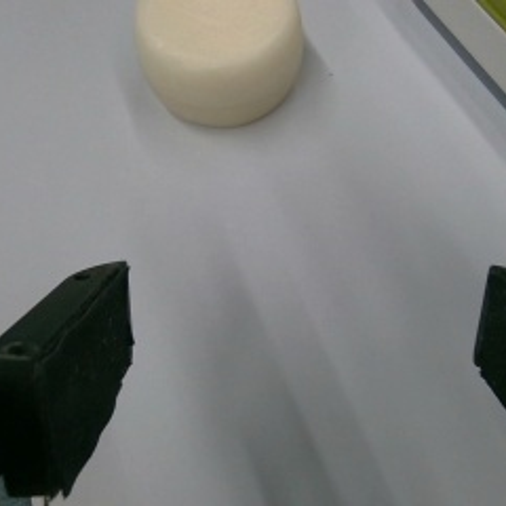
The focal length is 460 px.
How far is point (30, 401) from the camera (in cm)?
6.2
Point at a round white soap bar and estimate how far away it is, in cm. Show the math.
Location: (220, 47)
Opposite edges: (142, 63), (298, 63)
Span in the image = 298 - 142 = 156 px
True span ≈ 5.9 cm
Distance from the camera = focal length * true span / span in the image = 460 * 5.9 / 156 = 17.4 cm
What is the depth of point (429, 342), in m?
0.15
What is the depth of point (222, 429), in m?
0.15
